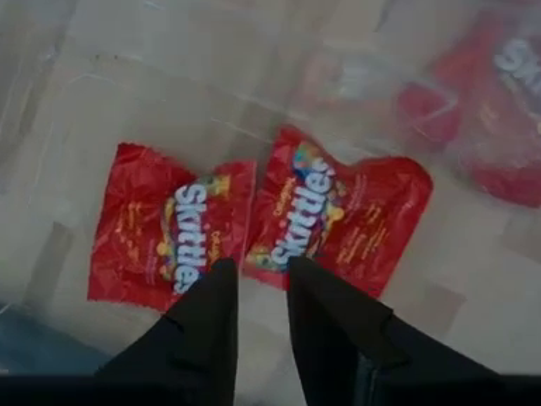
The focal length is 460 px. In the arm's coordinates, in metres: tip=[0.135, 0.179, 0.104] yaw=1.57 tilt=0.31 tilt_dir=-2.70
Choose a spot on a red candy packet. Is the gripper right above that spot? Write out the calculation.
Red candy packet: pixel (174, 214)
Spot straight below the gripper: (266, 226)
Gap right in the image ≈ -0.041 m
Gap up in the image ≈ 0.006 m
Image right, in the arm's axes = (cos(yaw), sin(yaw)) = (cos(1.57), sin(1.57)) = (0.001, 1.000)
Image up, in the arm's axes = (-sin(yaw), cos(yaw)) = (-1.000, 0.001)
Move = gap right × image right + gap up × image up = -0.041 × (0.001, 1.000) + 0.006 × (-1.000, 0.001) = (-0.006, -0.041) m
New position = tip + move = (0.135, 0.179) + (-0.006, -0.041) = (0.129, 0.138) m
Distance to move = √((-0.006)² + (-0.041)²) = 0.041 m
Lined up (within 0.02 m)? 0.041 ≥ 0.02, so no
